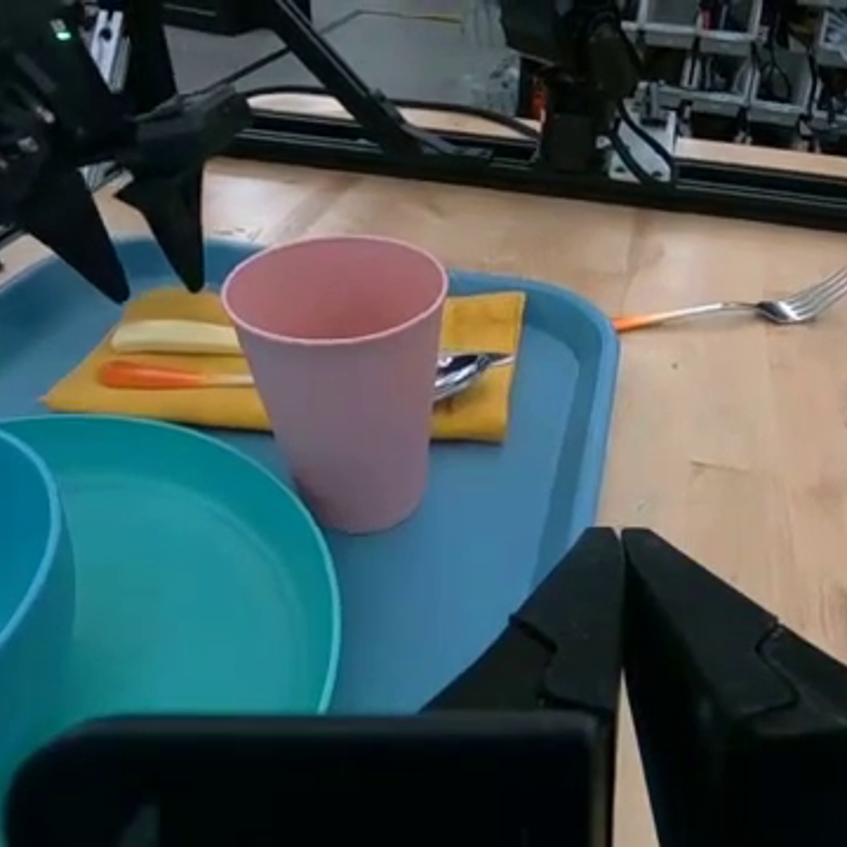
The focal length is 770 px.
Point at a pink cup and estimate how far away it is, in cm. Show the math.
Pixel: (330, 297)
Edge pixels: (334, 238), (334, 528)
Apparent size = 528 - 238 = 290 px
Actual size: about 12.0 cm
Distance = focal length * actual size / apparent size = 770 * 12.0 / 290 = 31.9 cm
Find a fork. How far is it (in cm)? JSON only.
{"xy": [801, 307], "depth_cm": 51.1}
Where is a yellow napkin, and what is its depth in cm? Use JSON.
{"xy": [481, 318], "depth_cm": 44.8}
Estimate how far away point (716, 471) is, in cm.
38.5
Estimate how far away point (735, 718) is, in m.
0.06
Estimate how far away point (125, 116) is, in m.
0.38
